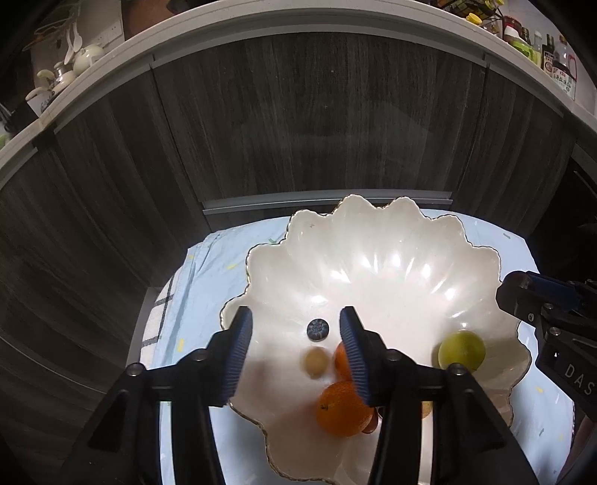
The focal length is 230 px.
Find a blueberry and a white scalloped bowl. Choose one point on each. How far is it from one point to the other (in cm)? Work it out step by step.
Blueberry: pixel (317, 329), depth ≈ 20.5 cm
White scalloped bowl: pixel (373, 261), depth ≈ 24.8 cm
Offset across the image ≈ 9.1 cm
Depth offset = 24.8 − 20.5 = 4.3 cm
Distance = √(offset across the image² + depth offset²) = √(9.1² + 4.3²) = 10.1 cm
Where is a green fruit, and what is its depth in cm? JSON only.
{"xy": [461, 350], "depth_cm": 14.7}
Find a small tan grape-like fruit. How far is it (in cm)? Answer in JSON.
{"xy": [316, 362], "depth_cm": 19.4}
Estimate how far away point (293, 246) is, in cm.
22.7
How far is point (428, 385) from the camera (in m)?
0.056
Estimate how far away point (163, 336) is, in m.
0.216
